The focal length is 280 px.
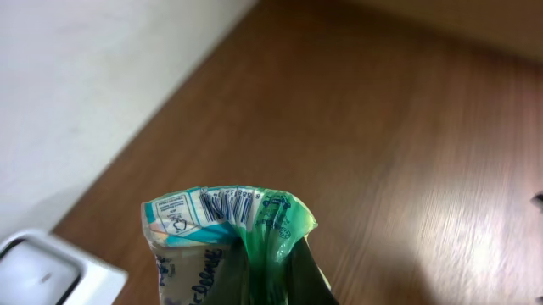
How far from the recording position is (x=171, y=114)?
1.717ft

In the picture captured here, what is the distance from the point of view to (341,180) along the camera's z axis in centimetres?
47.6

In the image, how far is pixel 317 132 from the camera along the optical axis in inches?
20.63

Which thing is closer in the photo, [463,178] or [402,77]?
[463,178]

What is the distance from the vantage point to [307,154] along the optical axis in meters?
0.498

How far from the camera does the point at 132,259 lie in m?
0.393

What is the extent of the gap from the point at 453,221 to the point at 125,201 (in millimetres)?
533

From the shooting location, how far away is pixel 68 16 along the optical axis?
30.6 centimetres

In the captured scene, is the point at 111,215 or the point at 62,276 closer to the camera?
the point at 62,276

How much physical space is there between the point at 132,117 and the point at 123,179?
107 mm

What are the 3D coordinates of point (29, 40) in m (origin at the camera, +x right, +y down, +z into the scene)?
(-0.252, -0.118, 0.283)

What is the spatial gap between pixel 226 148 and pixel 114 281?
25.5 cm

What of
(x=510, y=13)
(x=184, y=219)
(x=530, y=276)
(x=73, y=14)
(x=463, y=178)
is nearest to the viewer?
(x=184, y=219)

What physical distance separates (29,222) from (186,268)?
16.10 inches

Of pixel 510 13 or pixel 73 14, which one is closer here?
pixel 73 14

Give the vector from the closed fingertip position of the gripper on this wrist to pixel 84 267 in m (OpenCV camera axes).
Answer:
(-0.222, 0.102, 0.228)

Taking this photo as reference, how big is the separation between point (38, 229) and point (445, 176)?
65.7cm

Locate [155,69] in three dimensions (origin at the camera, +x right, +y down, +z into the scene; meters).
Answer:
(-0.201, -0.145, 0.471)

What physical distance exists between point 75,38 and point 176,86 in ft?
0.758

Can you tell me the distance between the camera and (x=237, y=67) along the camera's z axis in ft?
1.956

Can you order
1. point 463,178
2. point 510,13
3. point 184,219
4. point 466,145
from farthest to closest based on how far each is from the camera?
1. point 510,13
2. point 466,145
3. point 463,178
4. point 184,219

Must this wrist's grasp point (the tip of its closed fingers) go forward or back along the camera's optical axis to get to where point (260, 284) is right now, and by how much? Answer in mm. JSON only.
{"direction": "back", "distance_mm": 29}

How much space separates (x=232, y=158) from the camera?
0.484 m

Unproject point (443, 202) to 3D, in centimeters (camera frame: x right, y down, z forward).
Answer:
(29.1, 8.3, 46.5)

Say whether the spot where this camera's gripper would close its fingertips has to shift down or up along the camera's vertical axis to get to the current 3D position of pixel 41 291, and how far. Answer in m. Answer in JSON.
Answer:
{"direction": "down", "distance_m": 0.120}

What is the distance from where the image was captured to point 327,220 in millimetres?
439

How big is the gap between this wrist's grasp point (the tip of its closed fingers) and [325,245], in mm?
352
